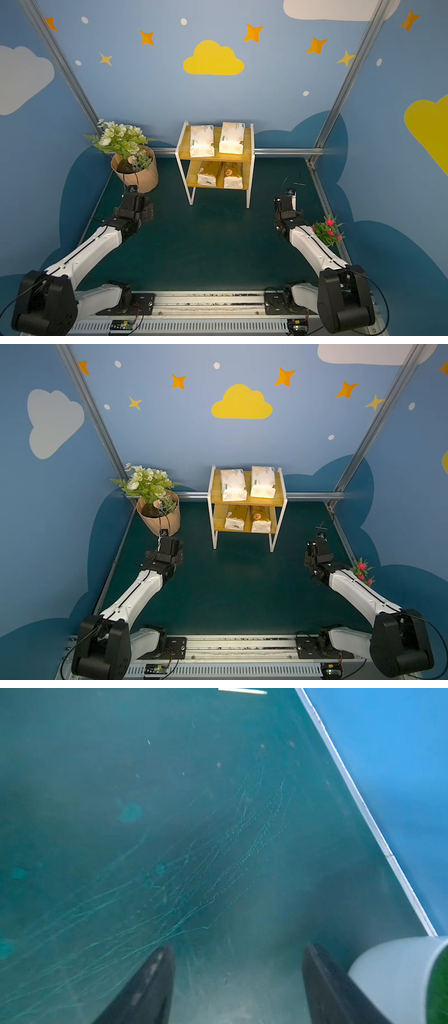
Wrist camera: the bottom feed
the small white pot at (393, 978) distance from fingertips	117 mm
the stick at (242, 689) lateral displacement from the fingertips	7 mm right
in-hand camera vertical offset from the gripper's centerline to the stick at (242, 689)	107 mm up
